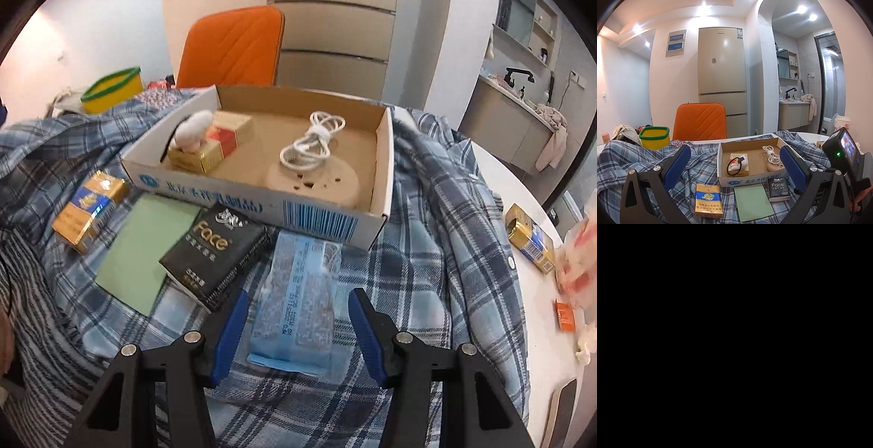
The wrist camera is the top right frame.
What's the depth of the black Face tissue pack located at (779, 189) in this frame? Approximately 17.5 centimeters.
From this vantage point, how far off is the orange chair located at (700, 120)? Approximately 58.2 centimeters.
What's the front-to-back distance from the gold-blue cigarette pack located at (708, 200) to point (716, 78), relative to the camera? Approximately 89.2 centimeters.
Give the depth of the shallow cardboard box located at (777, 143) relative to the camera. Approximately 40.5 centimeters.
